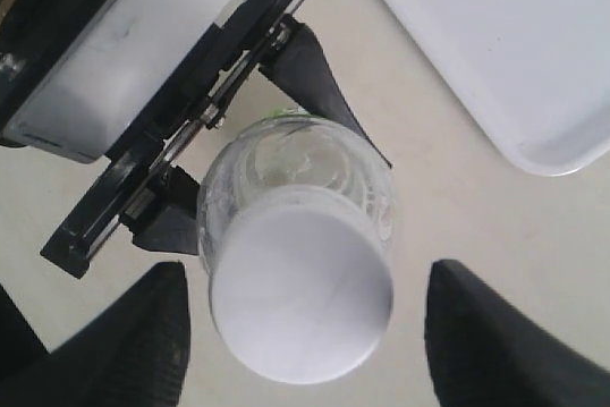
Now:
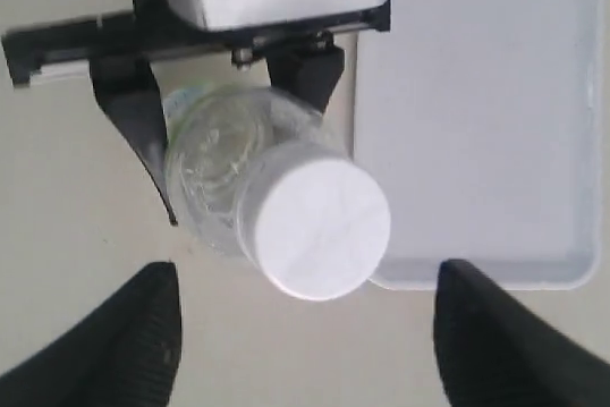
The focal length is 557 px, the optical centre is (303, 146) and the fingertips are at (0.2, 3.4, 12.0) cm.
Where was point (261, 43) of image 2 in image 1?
[216, 91]
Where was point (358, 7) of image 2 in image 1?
[223, 6]
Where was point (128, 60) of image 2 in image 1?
[143, 188]
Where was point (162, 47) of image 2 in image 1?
[156, 153]
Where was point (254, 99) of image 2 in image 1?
[233, 152]
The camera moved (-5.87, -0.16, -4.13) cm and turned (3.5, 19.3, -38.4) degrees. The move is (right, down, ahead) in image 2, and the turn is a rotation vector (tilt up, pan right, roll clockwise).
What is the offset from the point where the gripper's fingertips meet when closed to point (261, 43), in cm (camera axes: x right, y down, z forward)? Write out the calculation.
Same point in image 1: (216, 91)
Lens distortion: small
With the camera's turn undone = (216, 91) rotated by (-3.5, -19.3, 38.4) degrees = (71, 8)
Shift in x = 71 - 261 = -190 px
Pixels from centre = 71 - 303 = -232 px
Depth = (focal length * move right - pixels from centre * move ahead) / shift = (557 * (-5.87) - (-232) * (-4.13)) / (-190) = (-3269.59 - 958.16) / (-190) = -4227.75 / (-190) = 22.3 cm
Right of the camera = (x - centre x) * depth / focal length = (261 - 303) * 22.3 / 557 = -1.7 cm
Down from the camera = (y - centre y) * depth / focal length = (43 - 146) * 22.3 / 557 = -4.1 cm
From the fingertips = (right, down, depth) - fingertips = (-1.7, -4.1, 22.3) - (0.2, 3.4, 12.0) = (-1.9, -7.5, 10.3) cm
Is that point where the fingertips would close? no
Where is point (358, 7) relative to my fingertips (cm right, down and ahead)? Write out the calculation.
Same point in image 1: (223, 6)
Lens distortion: small
With the camera's turn undone = (223, 6) rotated by (-3.5, -19.3, 38.4) degrees = (138, -53)
Shift in x = 138 - 358 = -220 px
Pixels from centre = 138 - 303 = -165 px
Depth = (focal length * move right - pixels from centre * move ahead) / shift = (557 * (-5.87) - (-165) * (-4.13)) / (-220) = (-3269.59 - 681.45) / (-220) = -3951.04 / (-220) = 18.0 cm
Right of the camera = (x - centre x) * depth / focal length = (358 - 303) * 18.0 / 557 = 1.8 cm
Down from the camera = (y - centre y) * depth / focal length = (7 - 146) * 18.0 / 557 = -4.5 cm
From the fingertips = (right, down, depth) - fingertips = (1.8, -4.5, 18.0) - (0.2, 3.4, 12.0) = (1.6, -7.9, 6.0) cm
Is that point where the fingertips would close? no
